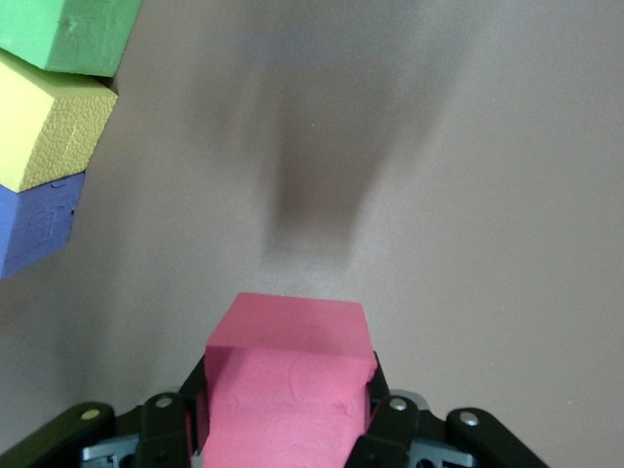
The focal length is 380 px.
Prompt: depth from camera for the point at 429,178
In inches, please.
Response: The depth is 9.6 in.

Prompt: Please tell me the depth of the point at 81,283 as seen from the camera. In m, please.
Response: About 0.286 m from the camera.

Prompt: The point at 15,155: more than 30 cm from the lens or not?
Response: Nope

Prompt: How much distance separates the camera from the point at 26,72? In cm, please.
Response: It's about 18.2 cm away.

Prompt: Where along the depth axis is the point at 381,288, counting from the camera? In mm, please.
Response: Approximately 274 mm.

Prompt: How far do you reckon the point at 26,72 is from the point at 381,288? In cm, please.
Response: Around 24.0 cm.

